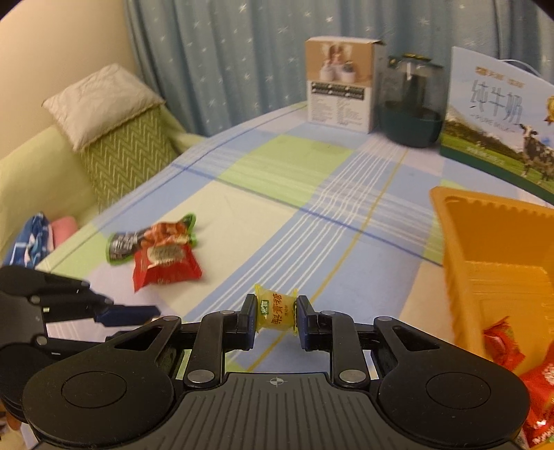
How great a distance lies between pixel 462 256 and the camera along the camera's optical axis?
0.14 m

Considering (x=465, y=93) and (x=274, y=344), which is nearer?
(x=274, y=344)

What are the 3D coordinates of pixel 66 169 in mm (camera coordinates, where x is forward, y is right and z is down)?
(783, -861, -292)

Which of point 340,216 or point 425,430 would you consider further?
point 340,216

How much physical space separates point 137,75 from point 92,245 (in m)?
1.25

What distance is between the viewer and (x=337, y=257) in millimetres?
241

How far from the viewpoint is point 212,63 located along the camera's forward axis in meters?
0.85

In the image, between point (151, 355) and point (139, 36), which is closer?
point (151, 355)

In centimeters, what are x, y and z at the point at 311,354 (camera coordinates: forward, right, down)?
(17.8, 2.7, 8.4)

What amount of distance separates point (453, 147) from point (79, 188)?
1.27 meters

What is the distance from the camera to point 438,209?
0.17 metres

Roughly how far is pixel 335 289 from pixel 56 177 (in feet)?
3.72

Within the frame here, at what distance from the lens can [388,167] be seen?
350 millimetres

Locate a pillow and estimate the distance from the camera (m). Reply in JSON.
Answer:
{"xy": [104, 100], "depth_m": 0.749}

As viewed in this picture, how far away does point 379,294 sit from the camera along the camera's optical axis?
0.678ft

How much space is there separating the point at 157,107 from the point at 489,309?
1212mm

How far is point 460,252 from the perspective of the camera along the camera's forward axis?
5.57 inches

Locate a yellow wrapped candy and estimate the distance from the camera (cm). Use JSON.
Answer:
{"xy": [277, 312], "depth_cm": 13.3}

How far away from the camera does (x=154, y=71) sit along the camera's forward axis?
1006 mm
